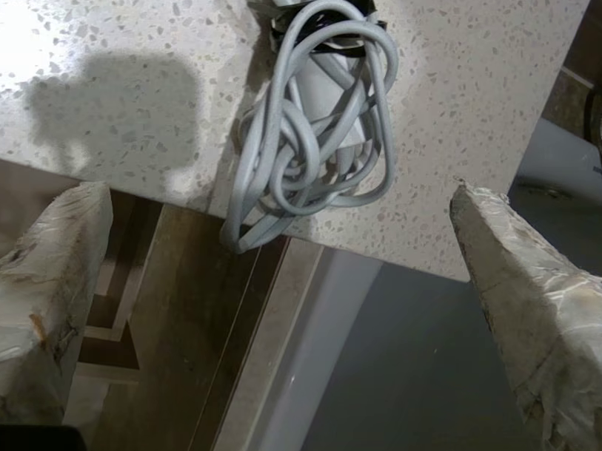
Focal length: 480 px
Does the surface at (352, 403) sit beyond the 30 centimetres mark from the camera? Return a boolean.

True

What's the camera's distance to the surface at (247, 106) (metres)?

0.225 metres.

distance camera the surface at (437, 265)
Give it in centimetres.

29.1 centimetres.

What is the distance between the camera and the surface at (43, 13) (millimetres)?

176 millimetres.

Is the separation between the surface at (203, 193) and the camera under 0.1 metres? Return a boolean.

False

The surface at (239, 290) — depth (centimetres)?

58.0 centimetres.

